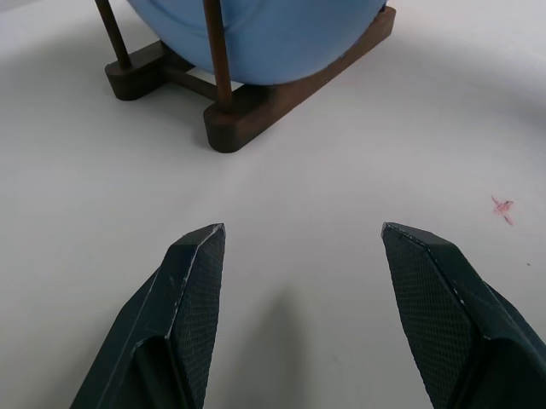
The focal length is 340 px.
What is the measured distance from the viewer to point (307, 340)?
0.12 m

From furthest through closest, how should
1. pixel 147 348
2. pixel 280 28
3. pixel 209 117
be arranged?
pixel 209 117 → pixel 280 28 → pixel 147 348

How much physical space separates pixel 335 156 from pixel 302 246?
6.7 cm

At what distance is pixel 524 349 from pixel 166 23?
19.8cm

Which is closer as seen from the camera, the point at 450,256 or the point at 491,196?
the point at 450,256

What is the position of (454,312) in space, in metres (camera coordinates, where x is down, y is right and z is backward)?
(0.021, 0.035, -0.064)

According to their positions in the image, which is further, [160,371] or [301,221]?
[301,221]

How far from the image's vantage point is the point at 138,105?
22.6 cm

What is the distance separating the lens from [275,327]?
125 millimetres

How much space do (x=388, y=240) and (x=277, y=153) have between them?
0.10m

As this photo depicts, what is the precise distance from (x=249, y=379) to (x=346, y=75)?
21.8 centimetres

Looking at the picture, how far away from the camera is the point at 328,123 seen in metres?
0.21

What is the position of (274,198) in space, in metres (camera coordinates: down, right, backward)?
(-0.003, 0.001, -0.169)

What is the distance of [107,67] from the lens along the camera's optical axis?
0.23 meters

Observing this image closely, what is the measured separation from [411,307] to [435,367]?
0.02 meters

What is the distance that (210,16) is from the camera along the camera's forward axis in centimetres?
14.6

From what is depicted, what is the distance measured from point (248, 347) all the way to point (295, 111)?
15.4 centimetres

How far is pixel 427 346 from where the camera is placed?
7.6 cm

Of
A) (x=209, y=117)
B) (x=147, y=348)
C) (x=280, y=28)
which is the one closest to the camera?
(x=147, y=348)

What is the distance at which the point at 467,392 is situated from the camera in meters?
0.06

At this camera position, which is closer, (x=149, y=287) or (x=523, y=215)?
(x=149, y=287)

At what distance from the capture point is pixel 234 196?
0.560 feet

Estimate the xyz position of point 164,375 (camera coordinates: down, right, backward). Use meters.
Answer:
(0.031, -0.020, -0.061)
